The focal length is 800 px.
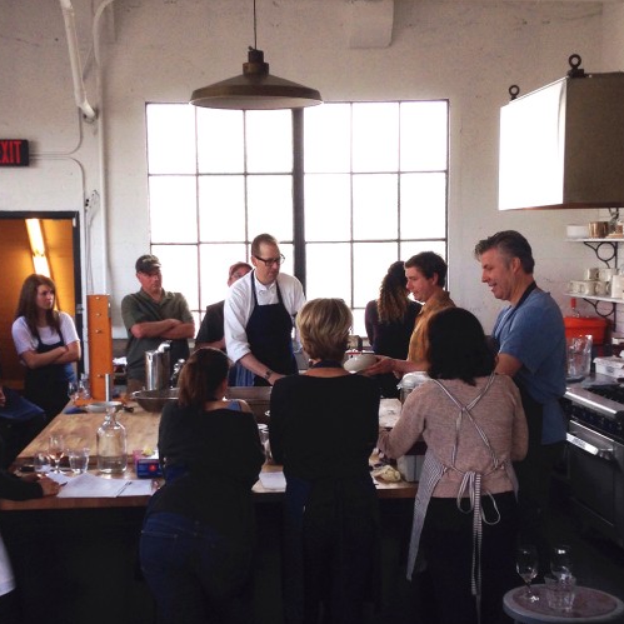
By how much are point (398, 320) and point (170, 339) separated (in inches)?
59.2

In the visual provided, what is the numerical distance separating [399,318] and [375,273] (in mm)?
1926

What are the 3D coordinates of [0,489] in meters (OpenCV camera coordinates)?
(-1.04, 0.59, 2.60)

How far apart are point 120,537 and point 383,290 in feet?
7.90

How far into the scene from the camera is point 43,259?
6195mm

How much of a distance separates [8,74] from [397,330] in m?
3.64

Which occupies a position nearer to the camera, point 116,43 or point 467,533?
point 467,533

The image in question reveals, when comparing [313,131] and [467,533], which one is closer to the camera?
[467,533]

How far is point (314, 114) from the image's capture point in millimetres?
6428

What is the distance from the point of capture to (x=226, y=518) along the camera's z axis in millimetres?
2471

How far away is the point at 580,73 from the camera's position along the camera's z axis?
2713 millimetres

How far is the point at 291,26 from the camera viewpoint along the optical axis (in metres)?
6.22

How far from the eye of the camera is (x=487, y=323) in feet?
22.2

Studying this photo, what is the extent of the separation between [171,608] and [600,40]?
5.74m

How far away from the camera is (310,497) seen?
2.65 metres

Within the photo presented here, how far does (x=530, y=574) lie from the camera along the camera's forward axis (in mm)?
2600

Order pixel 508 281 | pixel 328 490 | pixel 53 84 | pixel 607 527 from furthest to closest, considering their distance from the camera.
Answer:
pixel 53 84 → pixel 607 527 → pixel 508 281 → pixel 328 490

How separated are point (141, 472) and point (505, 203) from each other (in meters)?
1.82

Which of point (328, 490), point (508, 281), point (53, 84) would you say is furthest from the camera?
point (53, 84)

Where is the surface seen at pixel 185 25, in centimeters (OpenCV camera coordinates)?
(-99, -224, 611)

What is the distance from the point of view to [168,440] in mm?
2472

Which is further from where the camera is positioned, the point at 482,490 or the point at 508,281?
the point at 508,281

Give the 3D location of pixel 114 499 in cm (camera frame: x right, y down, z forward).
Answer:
(-69, 65, 275)
